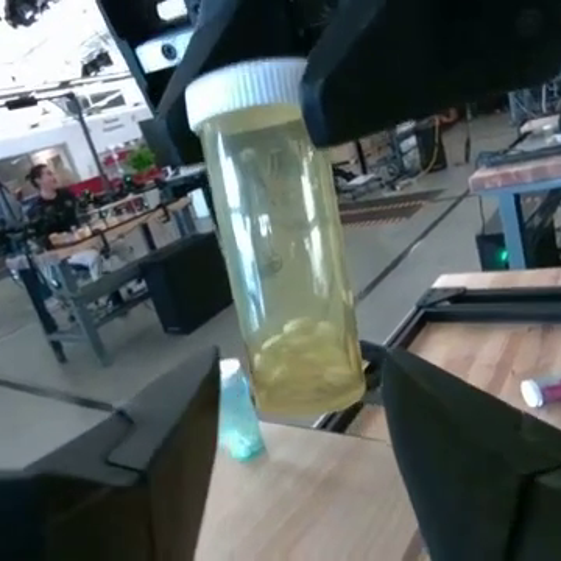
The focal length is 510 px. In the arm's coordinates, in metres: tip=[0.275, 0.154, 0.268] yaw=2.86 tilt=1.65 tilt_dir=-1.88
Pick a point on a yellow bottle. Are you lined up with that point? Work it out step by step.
Yellow bottle: pixel (275, 257)
Going straight down, the gripper lands: below the picture
Error right in the picture ~ 0.000 m
Error up in the picture ~ -0.011 m, ignoring height (the point only appears above the landing spot because of the viewpoint)
Picture right, in the arm's axes = (cos(yaw), sin(yaw)) = (cos(2.86), sin(2.86)) = (-0.961, 0.278)
Picture up, in the arm's axes = (-sin(yaw), cos(yaw)) = (-0.278, -0.961)
Move = error right * picture right + error up * picture up = 0.000 * (-0.961, 0.278) + (-0.011) * (-0.278, -0.961) = (0.003, 0.011) m
Target = tip + move = (0.275, 0.154) + (0.003, 0.011) = (0.278, 0.165) m
Distance to move = sqrt(0.003**2 + 0.011**2) = 0.011 m
Lined up (within 0.02 m)? 0.011 < 0.02, so yes
